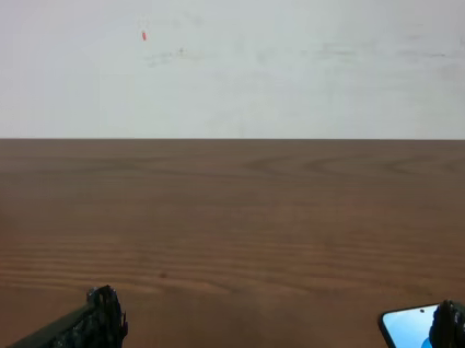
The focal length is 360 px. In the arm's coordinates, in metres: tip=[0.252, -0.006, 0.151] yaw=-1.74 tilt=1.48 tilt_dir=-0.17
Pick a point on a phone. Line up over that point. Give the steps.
Phone: pixel (411, 337)
Spot straight below the gripper: below the image
Offset right in the image ≈ 0.104 m
Offset up in the image ≈ 0.111 m
Image right, in the arm's axes = (cos(yaw), sin(yaw)) = (cos(-1.74), sin(-1.74)) = (-0.168, -0.986)
Image up, in the arm's axes = (-sin(yaw), cos(yaw)) = (0.986, -0.168)
Move = offset right × image right + offset up × image up = 0.104 × (-0.168, -0.986) + 0.111 × (0.986, -0.168) = (0.092, -0.121) m
Target = tip + move = (0.252, -0.006) + (0.092, -0.121) = (0.344, -0.127) m
Distance to move = √(0.092² + (-0.121)²) = 0.152 m
Lined up already (within 0.02 m)? 0.152 ≥ 0.02, so no
